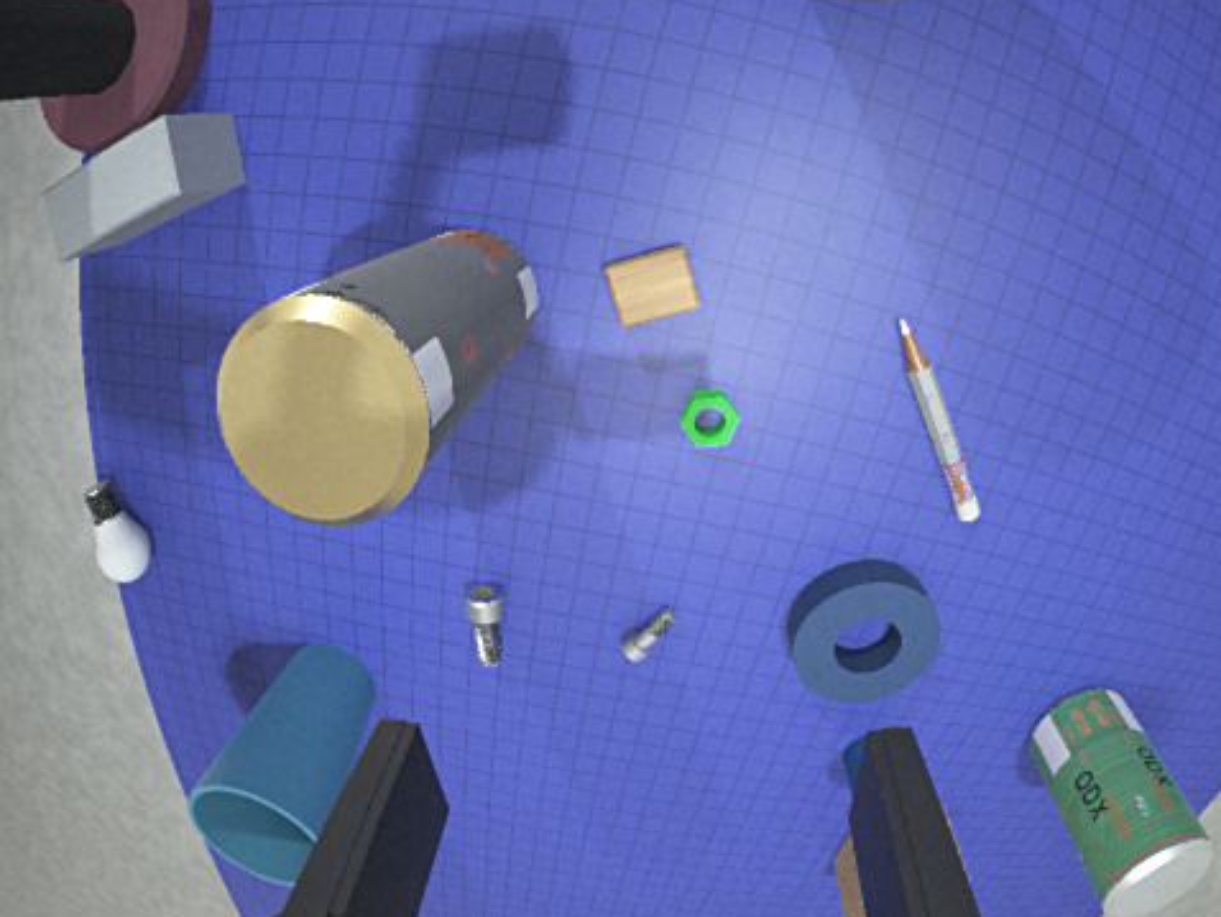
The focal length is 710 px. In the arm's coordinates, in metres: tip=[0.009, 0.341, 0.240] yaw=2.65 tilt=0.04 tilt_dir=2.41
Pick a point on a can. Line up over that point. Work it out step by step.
Can: at (371, 374)
Where the gripper would land: (658, 397)
Gap right in the image ≈ -0.053 m
Gap up in the image ≈ 0.052 m
Image right, in the arm's axes = (cos(yaw), sin(yaw)) = (cos(2.65), sin(2.65)) = (-0.882, 0.472)
Image up, in the arm's axes = (-sin(yaw), cos(yaw)) = (-0.472, -0.882)
Move = gap right · image right + gap up · image up = -0.053 · (-0.882, 0.472) + 0.052 · (-0.472, -0.882) = (0.022, -0.071) m
Goal = tip + move = (0.009, 0.341) + (0.022, -0.071) = (0.031, 0.270) m
Distance to move = √(0.022² + (-0.071)²) = 0.074 m
Lined up already (within 0.02 m)? 0.074 ≥ 0.02, so no
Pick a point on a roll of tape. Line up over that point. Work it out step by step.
Roll of tape: at (849, 604)
Where the gripper would land: (658, 397)
Gap right in the image ≈ 0.081 m
Gap up in the image ≈ -0.086 m
Image right, in the arm's axes = (cos(yaw), sin(yaw)) = (cos(2.65), sin(2.65)) = (-0.882, 0.472)
Image up, in the arm's axes = (-sin(yaw), cos(yaw)) = (-0.472, -0.882)
Move = gap right · image right + gap up · image up = 0.081 · (-0.882, 0.472) + (-0.086) · (-0.472, -0.882) = (-0.031, 0.114) m
Goal = tip + move = (0.009, 0.341) + (-0.031, 0.114) = (-0.022, 0.455) m
Distance to move = √((-0.031)² + 0.114²) = 0.118 m
Lined up already (within 0.02 m)? 0.118 ≥ 0.02, so no
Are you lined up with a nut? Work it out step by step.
Nut: at (711, 432)
Where the gripper would land: (658, 397)
Gap right in the image ≈ 0.020 m
Gap up in the image ≈ -0.013 m
Image right, in the arm's axes = (cos(yaw), sin(yaw)) = (cos(2.65), sin(2.65)) = (-0.882, 0.472)
Image up, in the arm's axes = (-sin(yaw), cos(yaw)) = (-0.472, -0.882)
Move = gap right · image right + gap up · image up = 0.020 · (-0.882, 0.472) + (-0.013) · (-0.472, -0.882) = (-0.012, 0.021) m
Goal = tip + move = (0.009, 0.341) + (-0.012, 0.021) = (-0.003, 0.362) m
Distance to move = √((-0.012)² + 0.021²) = 0.024 m
Lined up (within 0.02 m)? 0.024 ≥ 0.02, so no
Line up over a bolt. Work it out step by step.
Bolt: at (647, 634)
Where the gripper would land: (658, 397)
Gap right in the image ≈ -0.007 m
Gap up in the image ≈ -0.108 m
Image right, in the arm's axes = (cos(yaw), sin(yaw)) = (cos(2.65), sin(2.65)) = (-0.882, 0.472)
Image up, in the arm's axes = (-sin(yaw), cos(yaw)) = (-0.472, -0.882)
Move = gap right · image right + gap up · image up = -0.007 · (-0.882, 0.472) + (-0.108) · (-0.472, -0.882) = (0.057, 0.092) m
Goal = tip + move = (0.009, 0.341) + (0.057, 0.092) = (0.066, 0.433) m
Distance to move = √(0.057² + 0.092²) = 0.108 m
Lined up already (within 0.02 m)? 0.108 ≥ 0.02, so no
